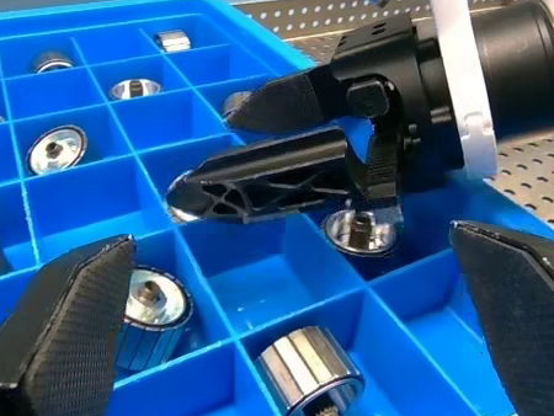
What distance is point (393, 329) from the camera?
168 mm

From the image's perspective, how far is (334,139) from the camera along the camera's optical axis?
0.508 ft

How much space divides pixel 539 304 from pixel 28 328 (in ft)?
0.250

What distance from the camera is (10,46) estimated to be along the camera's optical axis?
0.300 metres

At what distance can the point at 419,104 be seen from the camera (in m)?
0.153

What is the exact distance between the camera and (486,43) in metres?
0.148

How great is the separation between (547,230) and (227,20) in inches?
9.97

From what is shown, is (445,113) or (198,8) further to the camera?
(198,8)

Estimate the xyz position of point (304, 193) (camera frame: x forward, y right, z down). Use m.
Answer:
(0.166, 0.009, -0.005)

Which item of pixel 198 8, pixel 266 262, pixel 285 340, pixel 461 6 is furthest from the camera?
pixel 198 8

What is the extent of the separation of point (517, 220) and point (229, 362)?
11.0cm

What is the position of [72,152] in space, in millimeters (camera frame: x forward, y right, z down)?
(238, -104, -28)

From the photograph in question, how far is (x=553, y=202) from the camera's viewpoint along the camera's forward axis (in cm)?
30.7

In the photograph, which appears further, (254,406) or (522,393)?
(254,406)

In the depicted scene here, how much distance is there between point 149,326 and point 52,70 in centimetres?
21.6

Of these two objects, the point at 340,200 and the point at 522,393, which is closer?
the point at 522,393

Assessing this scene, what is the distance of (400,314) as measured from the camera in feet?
0.667

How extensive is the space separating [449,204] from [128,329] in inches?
5.19

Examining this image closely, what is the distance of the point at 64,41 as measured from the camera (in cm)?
31.8

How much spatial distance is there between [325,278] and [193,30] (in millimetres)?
260

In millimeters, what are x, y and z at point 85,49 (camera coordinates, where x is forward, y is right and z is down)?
(329, -136, -113)

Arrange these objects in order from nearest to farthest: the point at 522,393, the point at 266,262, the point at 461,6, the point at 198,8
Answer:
1. the point at 522,393
2. the point at 461,6
3. the point at 266,262
4. the point at 198,8

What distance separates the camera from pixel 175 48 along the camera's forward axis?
34.4 cm
